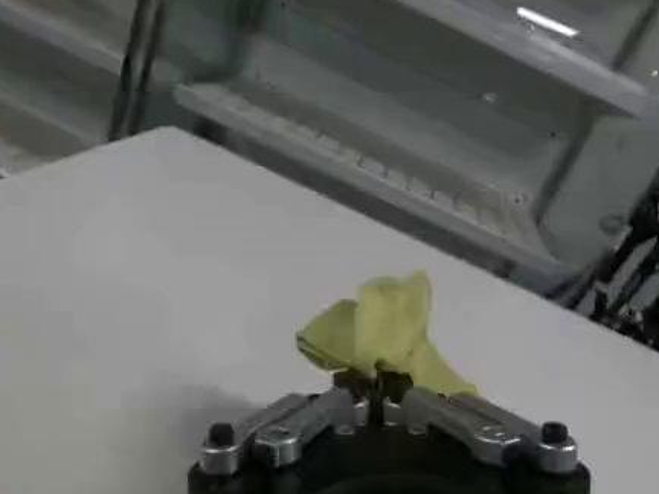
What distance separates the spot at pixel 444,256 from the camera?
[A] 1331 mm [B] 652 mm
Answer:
[B] 652 mm
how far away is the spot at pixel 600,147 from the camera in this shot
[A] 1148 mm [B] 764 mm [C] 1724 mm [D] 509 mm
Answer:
[A] 1148 mm
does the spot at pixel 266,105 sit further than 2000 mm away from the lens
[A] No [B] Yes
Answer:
[A] No
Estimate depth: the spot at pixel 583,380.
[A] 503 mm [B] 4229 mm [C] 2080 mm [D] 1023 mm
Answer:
[A] 503 mm
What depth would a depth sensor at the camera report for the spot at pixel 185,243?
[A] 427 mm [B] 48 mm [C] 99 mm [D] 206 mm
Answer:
[A] 427 mm
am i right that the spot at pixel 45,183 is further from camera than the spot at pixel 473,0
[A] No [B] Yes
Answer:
[A] No
